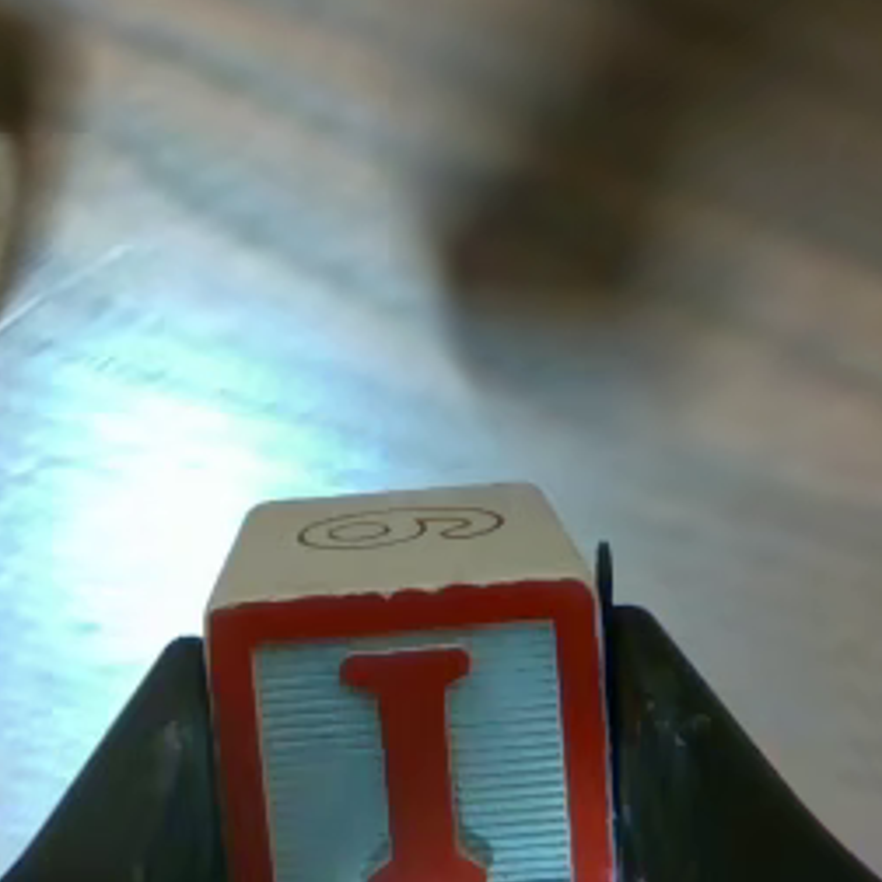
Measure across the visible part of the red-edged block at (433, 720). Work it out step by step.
Real span ≈ 2.9 cm
Edge pixels: (217, 736), (604, 709)
Span in pixels = √((604 - 217)² + (736 - 709)²) = 388 px
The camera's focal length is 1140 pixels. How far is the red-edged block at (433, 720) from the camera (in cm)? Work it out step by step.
Depth = focal length × real span / span in pixels = 1140 × 2.9 / 388 = 8.5 cm
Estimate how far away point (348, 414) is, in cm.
15.4
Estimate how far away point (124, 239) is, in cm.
15.1
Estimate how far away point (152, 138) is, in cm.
14.7
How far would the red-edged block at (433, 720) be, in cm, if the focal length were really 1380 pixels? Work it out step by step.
Depth = focal length × real span / span in pixels = 1380 × 2.9 / 388 = 10.3 cm
